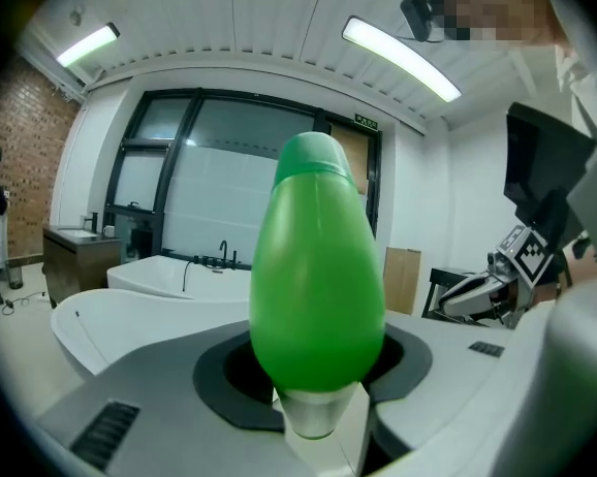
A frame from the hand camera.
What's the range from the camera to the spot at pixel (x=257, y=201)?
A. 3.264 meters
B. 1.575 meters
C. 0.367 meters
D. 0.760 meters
B
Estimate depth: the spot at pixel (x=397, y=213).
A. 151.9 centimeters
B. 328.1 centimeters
A
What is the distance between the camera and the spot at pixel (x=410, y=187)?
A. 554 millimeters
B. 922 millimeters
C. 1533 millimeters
C
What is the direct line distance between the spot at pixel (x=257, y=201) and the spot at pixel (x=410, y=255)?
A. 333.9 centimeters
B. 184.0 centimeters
B
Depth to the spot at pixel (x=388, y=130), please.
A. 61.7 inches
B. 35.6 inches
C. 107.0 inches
A
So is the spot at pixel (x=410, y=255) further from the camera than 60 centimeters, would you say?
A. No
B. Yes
B
